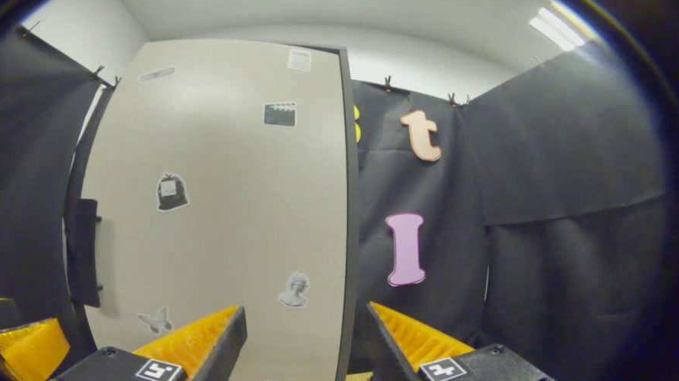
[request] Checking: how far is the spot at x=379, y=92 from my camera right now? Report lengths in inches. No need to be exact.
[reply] About 43in.
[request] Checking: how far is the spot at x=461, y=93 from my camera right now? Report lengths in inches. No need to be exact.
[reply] About 48in.
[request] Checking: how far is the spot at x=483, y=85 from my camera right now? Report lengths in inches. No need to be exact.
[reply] About 51in.
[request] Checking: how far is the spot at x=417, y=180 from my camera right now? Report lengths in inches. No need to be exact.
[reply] About 36in.
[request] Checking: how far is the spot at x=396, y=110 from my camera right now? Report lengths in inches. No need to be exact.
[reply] About 42in.
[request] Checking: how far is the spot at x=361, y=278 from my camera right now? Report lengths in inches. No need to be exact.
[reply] About 28in.
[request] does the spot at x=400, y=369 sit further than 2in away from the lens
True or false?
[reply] True.
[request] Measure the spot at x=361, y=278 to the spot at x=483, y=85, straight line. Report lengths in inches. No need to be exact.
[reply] About 61in.
